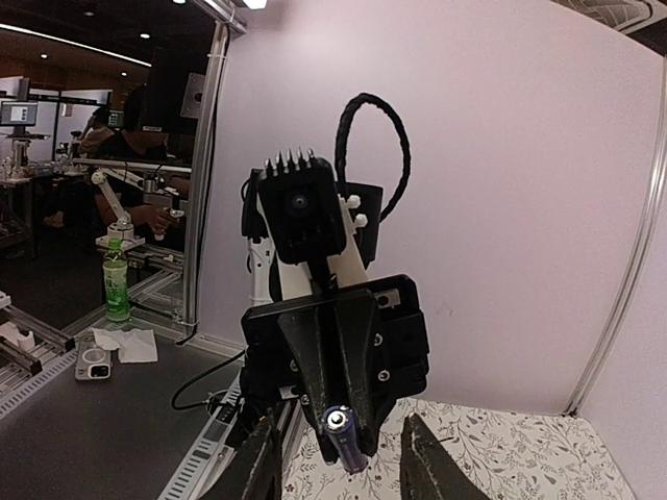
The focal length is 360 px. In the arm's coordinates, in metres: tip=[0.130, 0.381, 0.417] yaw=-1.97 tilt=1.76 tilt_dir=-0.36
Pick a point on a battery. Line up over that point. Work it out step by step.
Battery: pixel (349, 439)
Where the gripper would land: below the picture
Gap right in the picture ≈ 0.006 m
Gap up in the picture ≈ 0.010 m
Picture right, in the arm's axes = (cos(yaw), sin(yaw)) = (cos(-1.97), sin(-1.97)) = (-0.389, -0.921)
Picture up, in the arm's axes = (-sin(yaw), cos(yaw)) = (0.921, -0.389)
Move = gap right · picture right + gap up · picture up = 0.006 · (-0.389, -0.921) + 0.010 · (0.921, -0.389) = (0.007, -0.009) m
Target = tip + move = (0.130, 0.381) + (0.007, -0.009) = (0.137, 0.372) m
Length of the move = √(0.007² + (-0.009)²) = 0.011 m
Lined up to begin with (within 0.02 m)? 0.011 < 0.02, so yes
